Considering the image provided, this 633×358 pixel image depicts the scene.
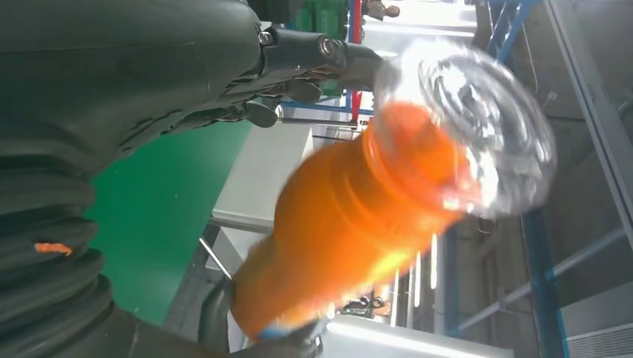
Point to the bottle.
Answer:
[350, 224]

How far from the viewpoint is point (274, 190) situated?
1523 mm
